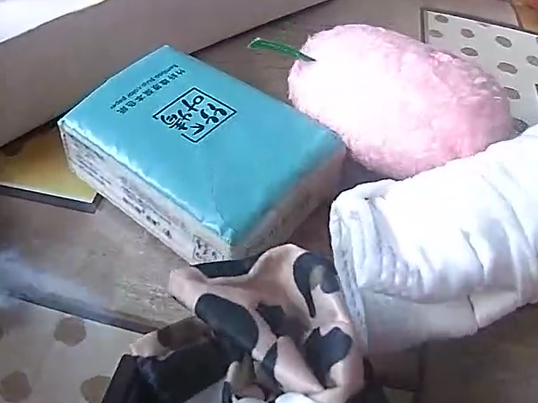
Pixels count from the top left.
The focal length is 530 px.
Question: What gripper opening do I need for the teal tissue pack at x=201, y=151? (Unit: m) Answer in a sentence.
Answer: The teal tissue pack at x=201, y=151 is roughly 0.053 m across.

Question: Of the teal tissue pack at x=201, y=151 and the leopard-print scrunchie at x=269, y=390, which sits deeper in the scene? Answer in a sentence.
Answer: Looking at the teal tissue pack at x=201, y=151 and the leopard-print scrunchie at x=269, y=390, the one further back is the teal tissue pack.

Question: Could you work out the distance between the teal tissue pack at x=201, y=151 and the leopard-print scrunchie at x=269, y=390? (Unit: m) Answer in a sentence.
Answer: The real-world distance between the teal tissue pack at x=201, y=151 and the leopard-print scrunchie at x=269, y=390 is approximately 0.069 m.

